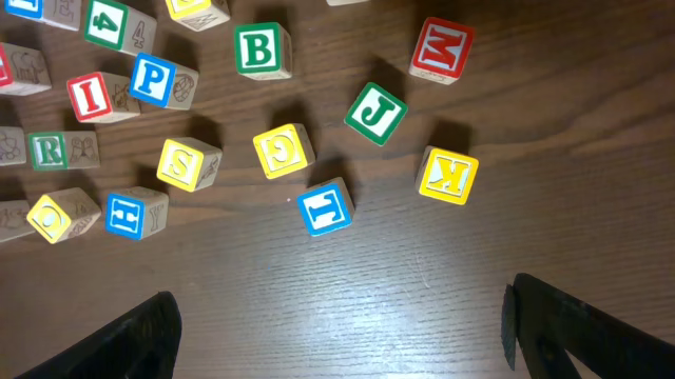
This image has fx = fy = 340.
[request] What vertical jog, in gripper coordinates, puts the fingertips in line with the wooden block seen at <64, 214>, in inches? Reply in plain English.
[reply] The up/down offset of the wooden block seen at <64, 214> from the tool axis, in the end effector's frame, is 2.1 in down.
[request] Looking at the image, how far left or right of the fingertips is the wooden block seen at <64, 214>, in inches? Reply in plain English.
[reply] It comes to 8.1 in left.
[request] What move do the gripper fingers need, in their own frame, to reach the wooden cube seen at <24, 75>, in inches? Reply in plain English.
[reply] It needs 9.2 in left, 1.7 in up and 7.6 in forward.
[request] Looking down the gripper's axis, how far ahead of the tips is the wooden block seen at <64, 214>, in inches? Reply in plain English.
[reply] 6.0 in forward.
